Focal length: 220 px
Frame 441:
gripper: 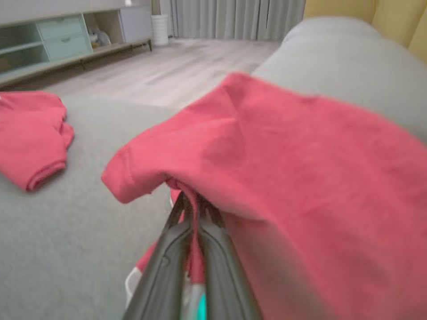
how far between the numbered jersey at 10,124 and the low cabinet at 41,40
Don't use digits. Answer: one hundred ninety-three centimetres
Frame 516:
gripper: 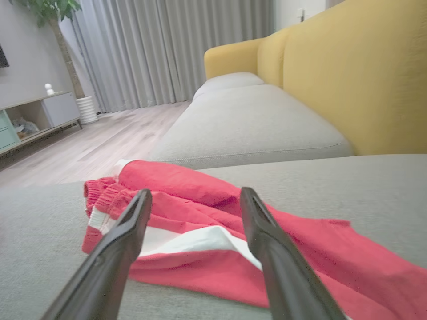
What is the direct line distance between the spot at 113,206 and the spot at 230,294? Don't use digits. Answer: thirteen centimetres
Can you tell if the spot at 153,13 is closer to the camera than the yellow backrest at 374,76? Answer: nope
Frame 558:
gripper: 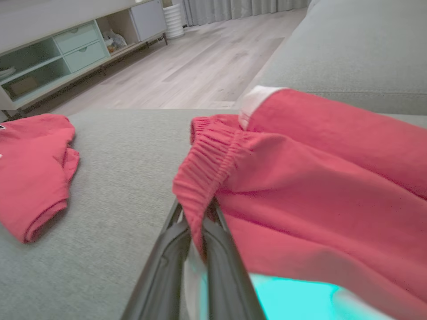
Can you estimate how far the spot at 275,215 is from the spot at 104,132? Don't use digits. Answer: thirty-one centimetres
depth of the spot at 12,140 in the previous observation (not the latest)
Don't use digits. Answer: one hundred eighty-three centimetres
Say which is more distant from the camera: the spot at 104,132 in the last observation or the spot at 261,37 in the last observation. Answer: the spot at 261,37 in the last observation
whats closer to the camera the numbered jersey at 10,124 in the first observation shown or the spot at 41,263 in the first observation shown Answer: the spot at 41,263 in the first observation shown
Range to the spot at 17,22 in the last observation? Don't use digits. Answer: one hundred sixty-three centimetres
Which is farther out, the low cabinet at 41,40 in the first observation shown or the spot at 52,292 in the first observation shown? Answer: the low cabinet at 41,40 in the first observation shown
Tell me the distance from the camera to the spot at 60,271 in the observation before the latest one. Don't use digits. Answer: twenty-one centimetres
